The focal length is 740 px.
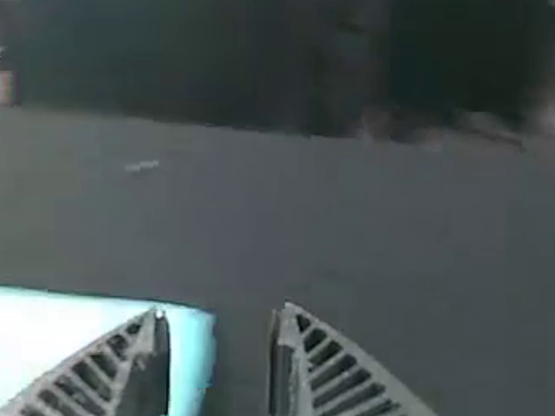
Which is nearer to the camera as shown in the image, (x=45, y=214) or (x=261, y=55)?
(x=45, y=214)

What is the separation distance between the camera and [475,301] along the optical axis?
366mm

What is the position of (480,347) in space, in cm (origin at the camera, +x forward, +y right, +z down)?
(34.7, 9.3, 6.4)

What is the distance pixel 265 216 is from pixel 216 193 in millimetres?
36

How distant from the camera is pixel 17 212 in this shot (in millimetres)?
433

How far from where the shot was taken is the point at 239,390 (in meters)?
0.338

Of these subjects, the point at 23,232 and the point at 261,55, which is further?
the point at 261,55

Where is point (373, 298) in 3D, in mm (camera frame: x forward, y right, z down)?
(372, 47, 45)

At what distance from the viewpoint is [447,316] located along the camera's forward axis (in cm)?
36.1

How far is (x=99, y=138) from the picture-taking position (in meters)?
0.480

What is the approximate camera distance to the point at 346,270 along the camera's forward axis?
0.385 m

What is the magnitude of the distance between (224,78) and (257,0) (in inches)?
3.61

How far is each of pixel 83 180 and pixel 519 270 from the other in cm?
25.6

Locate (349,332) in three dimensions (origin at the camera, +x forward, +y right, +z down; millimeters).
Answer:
(357, 35, 60)

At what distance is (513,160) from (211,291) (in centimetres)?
19.4

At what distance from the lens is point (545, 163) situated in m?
0.436

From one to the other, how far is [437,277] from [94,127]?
0.811 ft

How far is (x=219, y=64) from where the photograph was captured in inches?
30.67

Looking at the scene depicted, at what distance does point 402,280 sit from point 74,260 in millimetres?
176

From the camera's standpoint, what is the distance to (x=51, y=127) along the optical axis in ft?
1.617
